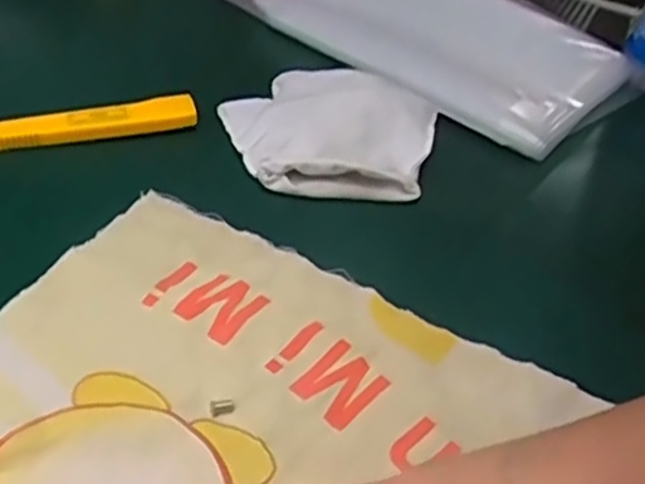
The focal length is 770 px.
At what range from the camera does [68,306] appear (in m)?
0.33

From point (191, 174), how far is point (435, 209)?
14.5 cm

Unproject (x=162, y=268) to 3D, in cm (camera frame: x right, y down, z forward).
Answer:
(-7.3, 1.2, 35.2)

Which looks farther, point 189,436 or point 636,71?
point 636,71

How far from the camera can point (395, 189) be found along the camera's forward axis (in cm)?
40.3

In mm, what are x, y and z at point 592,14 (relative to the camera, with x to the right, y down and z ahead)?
(218, -184, 632)

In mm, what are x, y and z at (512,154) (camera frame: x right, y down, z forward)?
(107, -50, 440)

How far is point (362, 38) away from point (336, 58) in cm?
2.0

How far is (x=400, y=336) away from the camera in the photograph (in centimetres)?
33.9

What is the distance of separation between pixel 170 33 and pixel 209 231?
0.26m

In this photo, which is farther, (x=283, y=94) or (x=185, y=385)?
(x=283, y=94)

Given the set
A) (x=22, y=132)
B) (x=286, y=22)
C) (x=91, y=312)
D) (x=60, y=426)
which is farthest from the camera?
(x=286, y=22)

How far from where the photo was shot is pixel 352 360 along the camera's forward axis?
327 millimetres

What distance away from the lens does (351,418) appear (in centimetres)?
31.0

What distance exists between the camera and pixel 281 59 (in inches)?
20.03

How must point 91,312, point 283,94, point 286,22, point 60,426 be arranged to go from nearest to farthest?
1. point 60,426
2. point 91,312
3. point 283,94
4. point 286,22

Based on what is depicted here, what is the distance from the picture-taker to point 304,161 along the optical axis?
40.4 centimetres

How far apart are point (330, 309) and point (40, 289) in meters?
0.13

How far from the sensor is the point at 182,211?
38.2 cm

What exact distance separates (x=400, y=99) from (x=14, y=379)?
25.3 cm

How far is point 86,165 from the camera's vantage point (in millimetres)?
479

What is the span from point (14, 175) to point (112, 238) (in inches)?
6.59
